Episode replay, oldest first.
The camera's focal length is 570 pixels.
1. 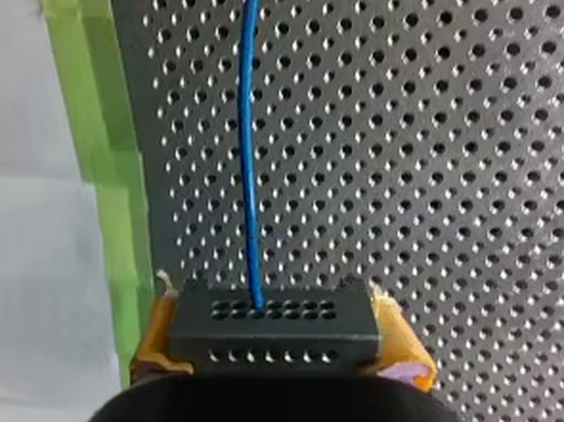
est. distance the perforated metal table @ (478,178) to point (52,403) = 444 mm
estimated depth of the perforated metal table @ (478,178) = 390 mm
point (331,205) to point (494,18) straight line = 156 mm
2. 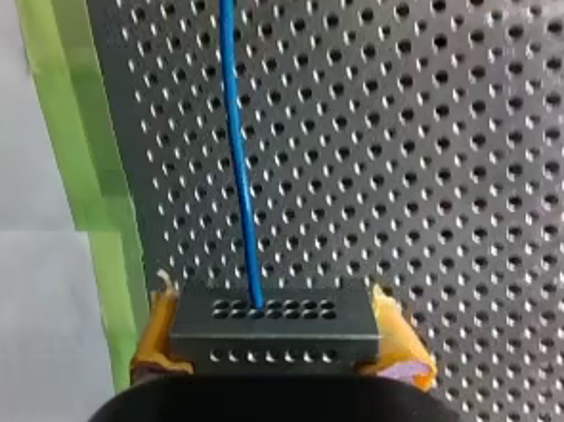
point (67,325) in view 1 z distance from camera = 509 mm
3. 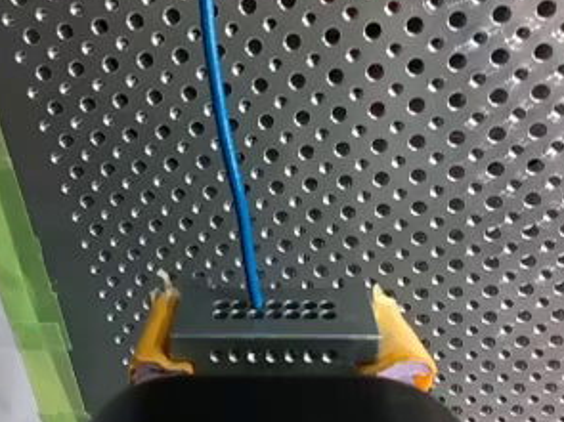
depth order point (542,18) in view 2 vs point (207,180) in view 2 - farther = point (207,180) in view 2
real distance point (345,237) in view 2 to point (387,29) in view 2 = 132 mm
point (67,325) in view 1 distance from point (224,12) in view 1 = 308 mm
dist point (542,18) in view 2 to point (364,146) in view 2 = 118 mm
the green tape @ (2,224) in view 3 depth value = 372 mm
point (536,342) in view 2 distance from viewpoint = 383 mm
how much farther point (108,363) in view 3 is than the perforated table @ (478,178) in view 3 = 99 mm
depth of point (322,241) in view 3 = 356 mm
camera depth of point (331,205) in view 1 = 415 mm
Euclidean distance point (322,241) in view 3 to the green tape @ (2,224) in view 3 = 208 mm
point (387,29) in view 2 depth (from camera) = 342 mm
